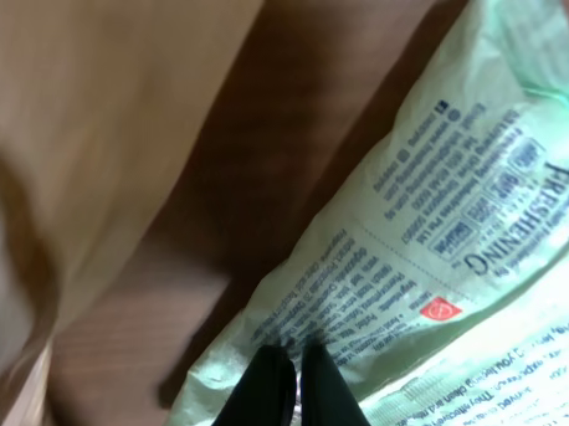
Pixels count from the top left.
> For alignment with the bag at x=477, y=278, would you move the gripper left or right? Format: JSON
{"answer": "right"}
